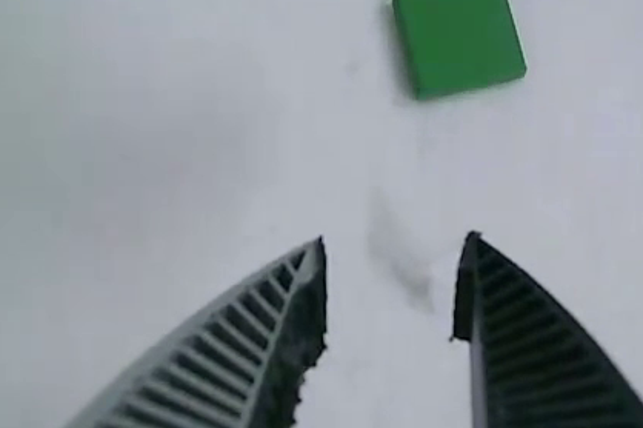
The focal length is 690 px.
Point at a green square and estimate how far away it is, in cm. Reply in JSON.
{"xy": [459, 33], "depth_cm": 21.9}
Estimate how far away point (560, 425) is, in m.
0.09
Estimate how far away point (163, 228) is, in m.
0.21
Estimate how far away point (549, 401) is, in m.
0.09
